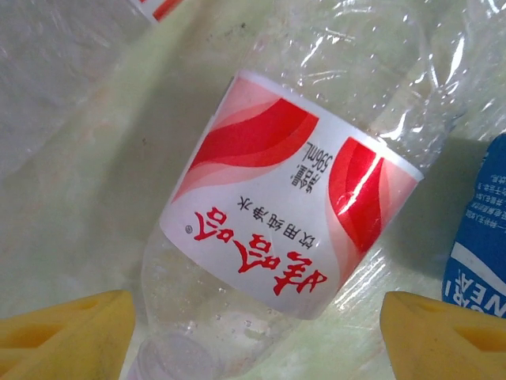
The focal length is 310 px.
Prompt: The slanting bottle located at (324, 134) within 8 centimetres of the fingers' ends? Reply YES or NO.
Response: YES

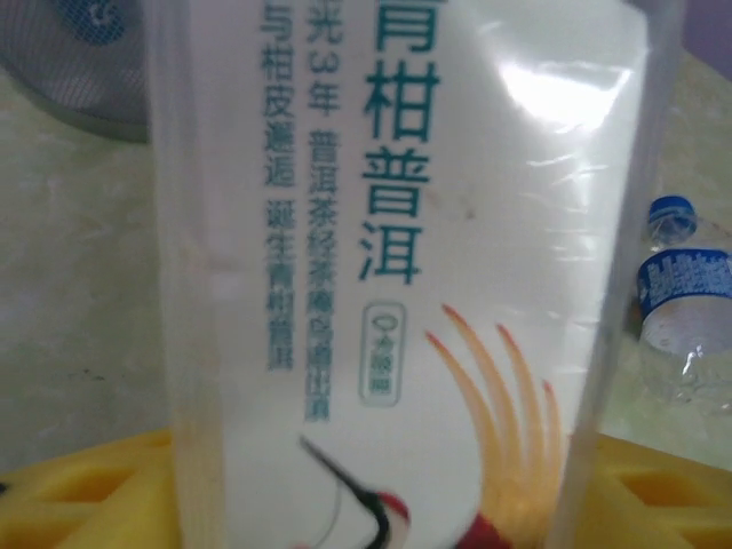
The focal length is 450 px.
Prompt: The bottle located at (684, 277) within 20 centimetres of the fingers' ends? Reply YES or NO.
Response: NO

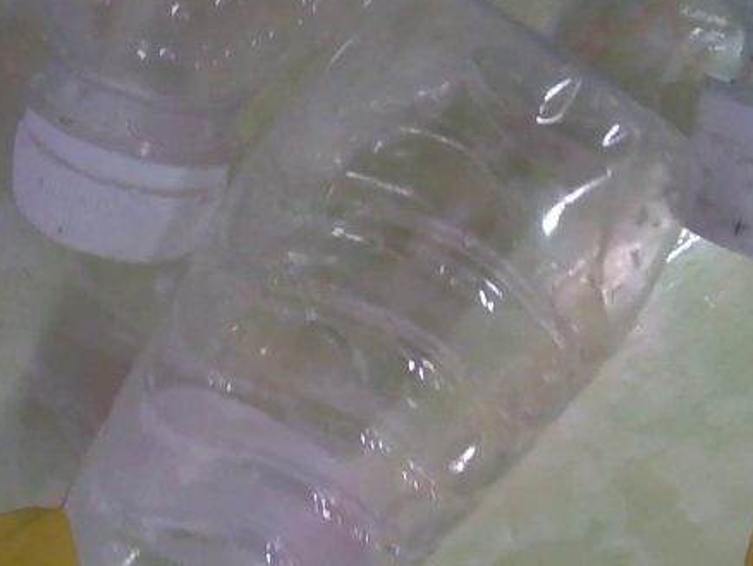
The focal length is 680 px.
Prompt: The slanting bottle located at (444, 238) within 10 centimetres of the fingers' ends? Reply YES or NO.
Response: YES

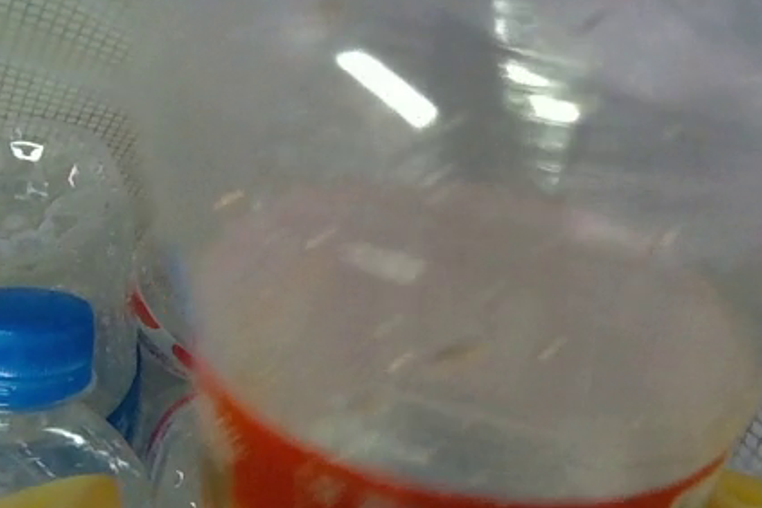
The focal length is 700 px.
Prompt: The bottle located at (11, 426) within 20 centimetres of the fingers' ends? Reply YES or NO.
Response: YES

